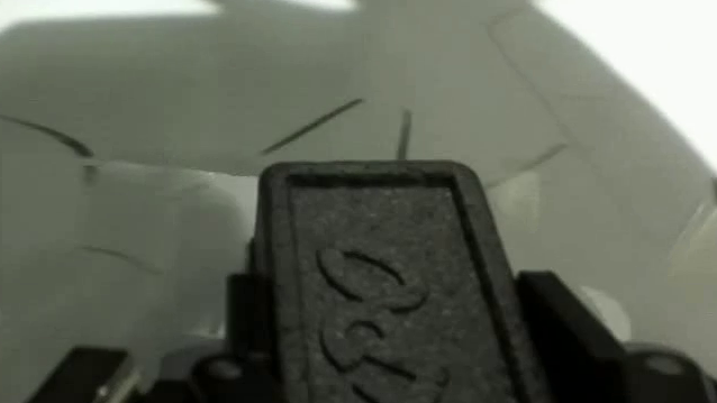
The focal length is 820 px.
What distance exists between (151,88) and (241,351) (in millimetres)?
139

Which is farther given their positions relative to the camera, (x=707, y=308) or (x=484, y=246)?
(x=707, y=308)

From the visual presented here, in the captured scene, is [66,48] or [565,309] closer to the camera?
[565,309]

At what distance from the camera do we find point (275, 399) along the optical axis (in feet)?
0.370

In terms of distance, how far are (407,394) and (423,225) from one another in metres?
0.039

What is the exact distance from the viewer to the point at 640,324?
231mm

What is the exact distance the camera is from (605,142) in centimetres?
26.8

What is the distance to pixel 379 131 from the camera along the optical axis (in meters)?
0.253

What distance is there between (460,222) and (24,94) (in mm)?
141

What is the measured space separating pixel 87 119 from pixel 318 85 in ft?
0.236

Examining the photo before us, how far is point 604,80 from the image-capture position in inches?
11.17

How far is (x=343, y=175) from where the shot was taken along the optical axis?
171 millimetres

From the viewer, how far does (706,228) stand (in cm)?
25.4

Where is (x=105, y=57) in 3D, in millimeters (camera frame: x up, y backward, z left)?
(45, -250, 78)

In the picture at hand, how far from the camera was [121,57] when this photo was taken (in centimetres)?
25.1

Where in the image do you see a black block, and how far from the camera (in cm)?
(424, 341), 14.8 cm

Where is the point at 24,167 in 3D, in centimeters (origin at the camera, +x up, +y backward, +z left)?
(1.0, -22.0, 9.3)

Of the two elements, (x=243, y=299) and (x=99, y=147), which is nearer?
(x=243, y=299)
